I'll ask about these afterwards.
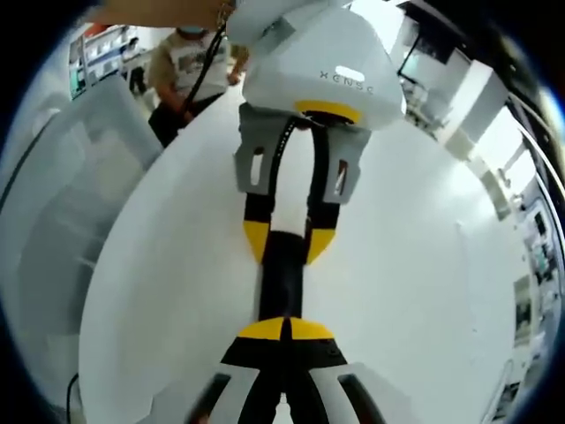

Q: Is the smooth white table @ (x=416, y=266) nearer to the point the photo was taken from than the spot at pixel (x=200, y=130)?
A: yes
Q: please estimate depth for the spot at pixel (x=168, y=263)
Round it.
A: 16 centimeters
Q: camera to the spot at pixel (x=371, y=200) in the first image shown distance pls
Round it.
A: 25 centimeters
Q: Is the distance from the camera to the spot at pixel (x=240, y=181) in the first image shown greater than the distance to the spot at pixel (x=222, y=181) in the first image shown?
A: no
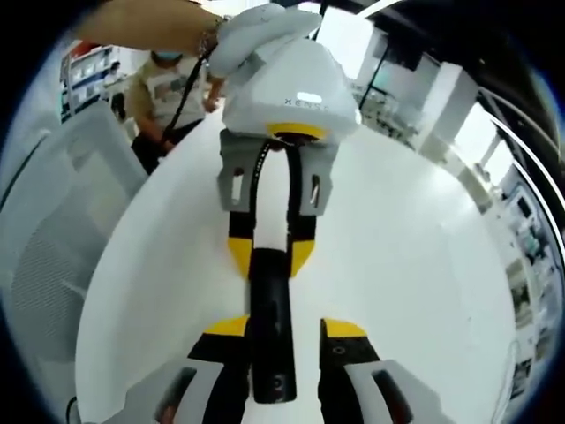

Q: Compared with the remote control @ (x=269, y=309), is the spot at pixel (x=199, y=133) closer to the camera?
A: no
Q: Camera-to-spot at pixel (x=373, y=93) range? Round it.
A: 146 centimeters
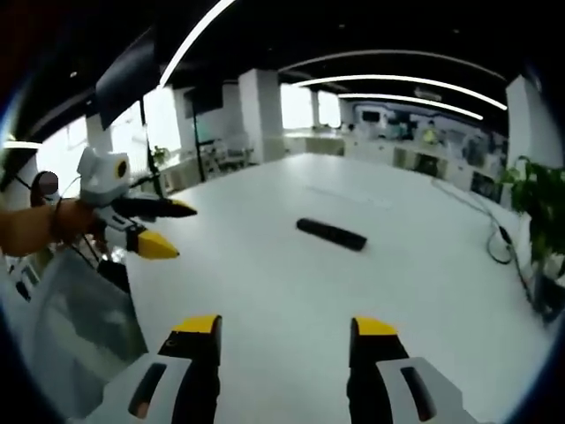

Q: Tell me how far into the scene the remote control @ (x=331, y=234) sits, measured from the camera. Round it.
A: 35 centimeters
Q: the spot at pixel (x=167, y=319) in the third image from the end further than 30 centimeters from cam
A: no
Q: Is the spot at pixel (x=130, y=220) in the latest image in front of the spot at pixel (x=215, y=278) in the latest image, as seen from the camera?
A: yes
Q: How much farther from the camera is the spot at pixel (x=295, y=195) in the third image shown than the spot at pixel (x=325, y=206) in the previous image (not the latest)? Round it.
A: 41 centimeters
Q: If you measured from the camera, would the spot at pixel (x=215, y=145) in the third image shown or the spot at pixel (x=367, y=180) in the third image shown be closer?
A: the spot at pixel (x=367, y=180) in the third image shown
